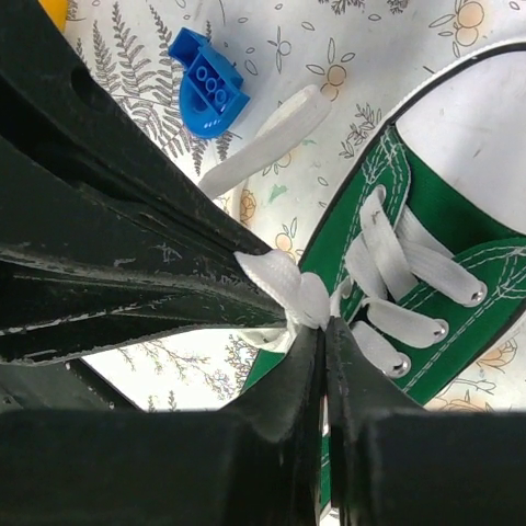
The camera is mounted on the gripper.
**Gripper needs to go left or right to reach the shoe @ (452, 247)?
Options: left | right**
right

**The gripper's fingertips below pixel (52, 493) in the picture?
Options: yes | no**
no

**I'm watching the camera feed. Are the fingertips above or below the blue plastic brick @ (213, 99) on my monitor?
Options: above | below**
below

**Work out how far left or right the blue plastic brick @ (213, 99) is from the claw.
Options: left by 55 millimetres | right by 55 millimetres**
left by 55 millimetres

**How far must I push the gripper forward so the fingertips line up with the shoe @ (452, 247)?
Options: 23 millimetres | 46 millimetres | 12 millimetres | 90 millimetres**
23 millimetres

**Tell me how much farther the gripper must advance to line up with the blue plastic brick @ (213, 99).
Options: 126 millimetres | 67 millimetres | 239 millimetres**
126 millimetres

